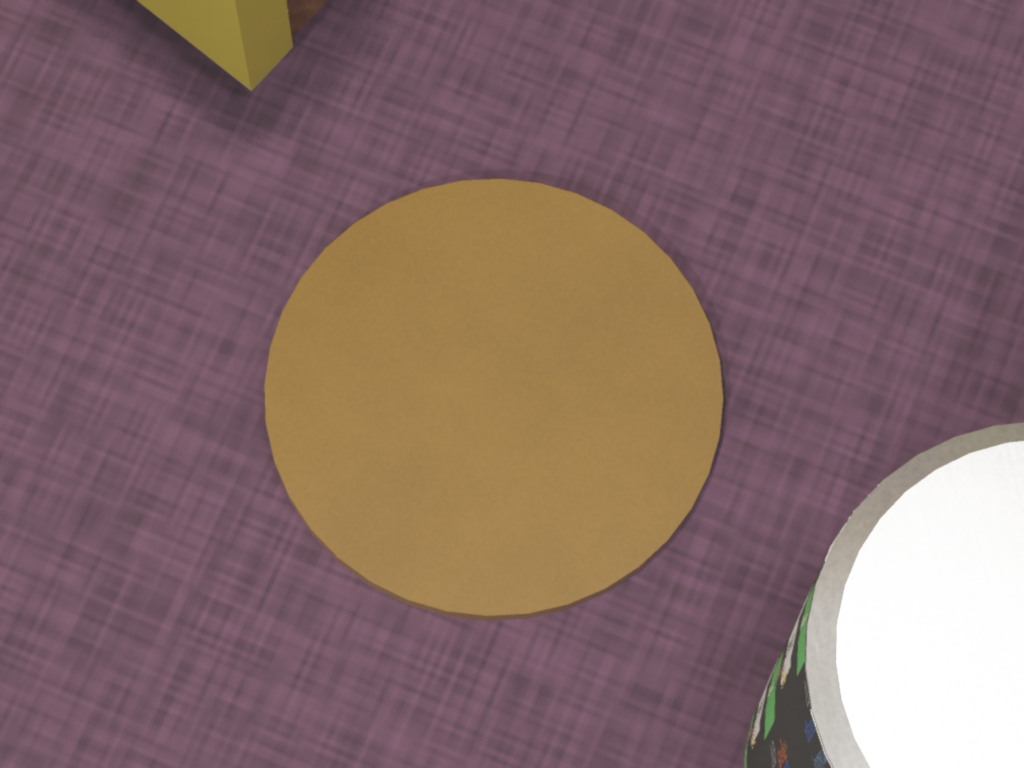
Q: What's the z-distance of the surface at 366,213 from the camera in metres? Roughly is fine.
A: It's roughly 0.55 metres from the lens.
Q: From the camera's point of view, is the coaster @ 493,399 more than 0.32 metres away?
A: yes
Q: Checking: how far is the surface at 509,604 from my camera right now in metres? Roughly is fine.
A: The surface at 509,604 sits about 0.53 metres away.
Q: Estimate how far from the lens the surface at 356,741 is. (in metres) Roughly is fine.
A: Roughly 0.52 metres.
